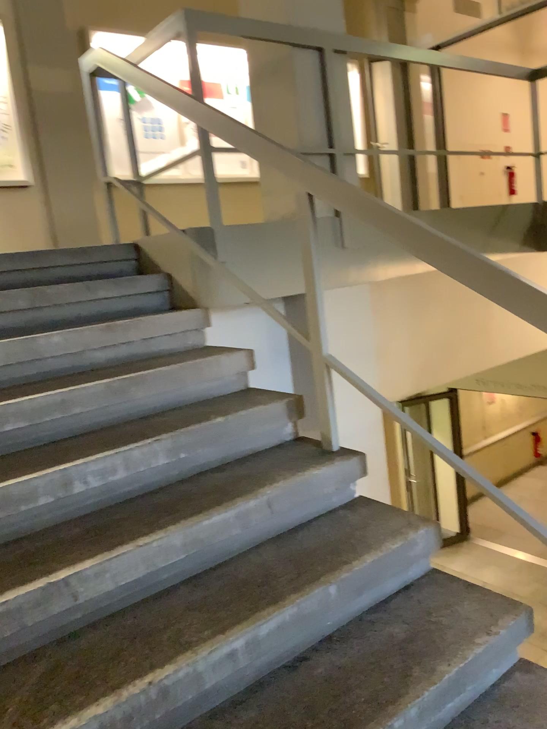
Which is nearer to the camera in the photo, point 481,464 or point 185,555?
point 185,555

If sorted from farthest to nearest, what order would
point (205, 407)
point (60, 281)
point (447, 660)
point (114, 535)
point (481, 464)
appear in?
point (481, 464), point (60, 281), point (205, 407), point (114, 535), point (447, 660)

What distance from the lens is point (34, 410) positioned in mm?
1917

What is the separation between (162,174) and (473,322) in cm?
255

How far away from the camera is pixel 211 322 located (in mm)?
3035

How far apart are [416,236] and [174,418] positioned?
1.02m

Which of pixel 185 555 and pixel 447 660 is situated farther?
pixel 185 555

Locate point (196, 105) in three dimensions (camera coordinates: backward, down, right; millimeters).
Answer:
(-2379, -987, -297)

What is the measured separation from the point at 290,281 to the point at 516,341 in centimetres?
240

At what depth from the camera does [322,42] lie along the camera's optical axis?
2994 millimetres

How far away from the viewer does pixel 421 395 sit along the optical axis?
4.11m

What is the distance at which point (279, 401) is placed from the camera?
219 centimetres

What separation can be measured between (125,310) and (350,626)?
164 cm

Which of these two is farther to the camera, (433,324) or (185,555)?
(433,324)

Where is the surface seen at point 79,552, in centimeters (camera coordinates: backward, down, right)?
(-150, 48, -48)

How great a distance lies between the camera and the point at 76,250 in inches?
114

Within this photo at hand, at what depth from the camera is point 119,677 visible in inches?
49.5

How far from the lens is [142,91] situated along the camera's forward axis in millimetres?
2545

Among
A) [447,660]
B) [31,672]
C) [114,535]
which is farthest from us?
[114,535]

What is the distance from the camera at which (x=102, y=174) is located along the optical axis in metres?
3.01

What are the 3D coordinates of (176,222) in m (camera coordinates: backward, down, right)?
(-3.24, -0.72, -0.51)

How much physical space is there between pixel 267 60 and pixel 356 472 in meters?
2.09

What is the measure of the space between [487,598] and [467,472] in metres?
0.39
